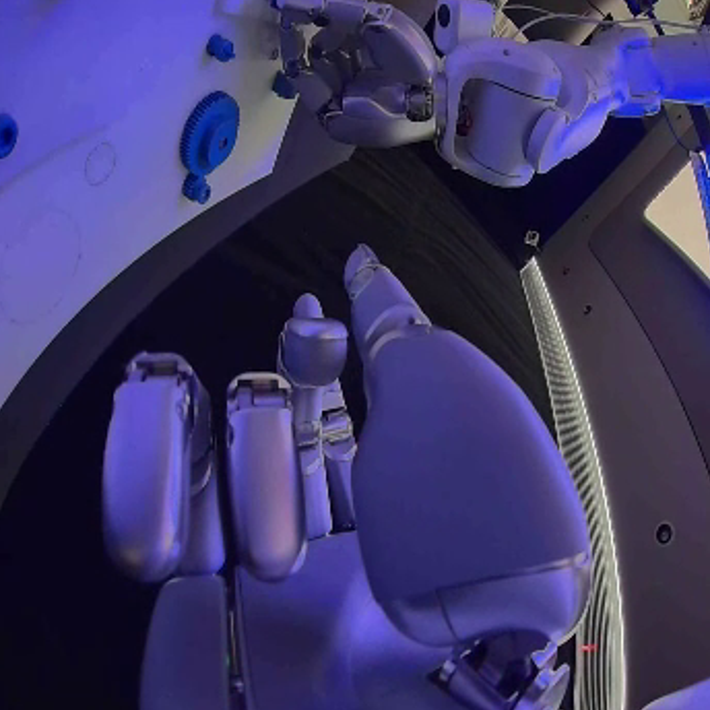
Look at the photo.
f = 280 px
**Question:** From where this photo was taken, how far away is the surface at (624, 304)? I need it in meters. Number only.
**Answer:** 1.34

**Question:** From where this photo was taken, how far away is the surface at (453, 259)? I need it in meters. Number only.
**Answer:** 1.63

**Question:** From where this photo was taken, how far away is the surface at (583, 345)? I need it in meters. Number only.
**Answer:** 1.55

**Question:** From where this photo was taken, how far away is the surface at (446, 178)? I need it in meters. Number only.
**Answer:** 2.52

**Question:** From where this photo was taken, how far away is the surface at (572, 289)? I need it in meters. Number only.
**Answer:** 1.88

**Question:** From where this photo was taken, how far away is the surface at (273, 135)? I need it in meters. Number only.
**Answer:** 0.30

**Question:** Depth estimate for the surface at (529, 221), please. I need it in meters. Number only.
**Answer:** 2.49

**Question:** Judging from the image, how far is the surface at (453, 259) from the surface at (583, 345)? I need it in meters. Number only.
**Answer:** 1.08

